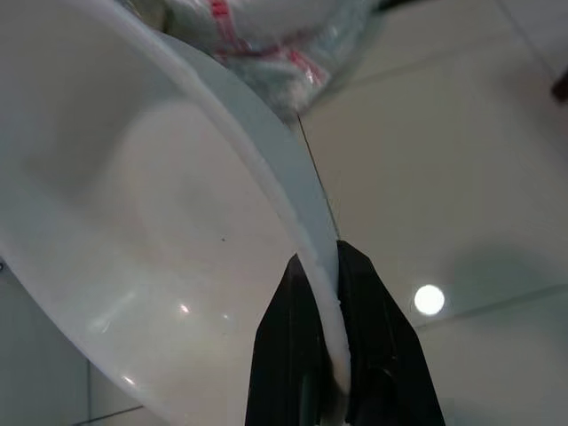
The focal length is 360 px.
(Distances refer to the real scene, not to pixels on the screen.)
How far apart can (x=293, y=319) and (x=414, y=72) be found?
976 mm

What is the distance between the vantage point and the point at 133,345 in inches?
6.57

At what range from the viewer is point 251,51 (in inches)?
32.69

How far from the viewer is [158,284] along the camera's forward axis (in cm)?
17.2

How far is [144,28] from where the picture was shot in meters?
0.061

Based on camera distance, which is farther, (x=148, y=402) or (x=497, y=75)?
(x=497, y=75)

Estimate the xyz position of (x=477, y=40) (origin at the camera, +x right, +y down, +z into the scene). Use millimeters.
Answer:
(487, -423, 902)

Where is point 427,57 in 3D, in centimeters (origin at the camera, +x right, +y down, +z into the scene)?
(36.8, -38.6, 91.5)

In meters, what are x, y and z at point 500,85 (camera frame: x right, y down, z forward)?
(0.529, -0.299, 0.871)

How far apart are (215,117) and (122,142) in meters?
0.095

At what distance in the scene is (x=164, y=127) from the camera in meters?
0.126

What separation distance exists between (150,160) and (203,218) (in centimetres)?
3.1

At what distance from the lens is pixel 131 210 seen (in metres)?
0.162

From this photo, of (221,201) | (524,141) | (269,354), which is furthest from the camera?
(524,141)

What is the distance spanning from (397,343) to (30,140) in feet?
0.475

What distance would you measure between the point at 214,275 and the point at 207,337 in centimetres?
3.0

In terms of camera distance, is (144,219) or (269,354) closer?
(269,354)

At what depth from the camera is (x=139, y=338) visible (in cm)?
16.8

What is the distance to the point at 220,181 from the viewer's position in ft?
0.408

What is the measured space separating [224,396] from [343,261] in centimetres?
10.5

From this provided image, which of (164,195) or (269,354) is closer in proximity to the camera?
(269,354)

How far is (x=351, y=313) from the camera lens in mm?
69

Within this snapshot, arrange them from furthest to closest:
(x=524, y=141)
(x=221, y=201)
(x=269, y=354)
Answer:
1. (x=524, y=141)
2. (x=221, y=201)
3. (x=269, y=354)
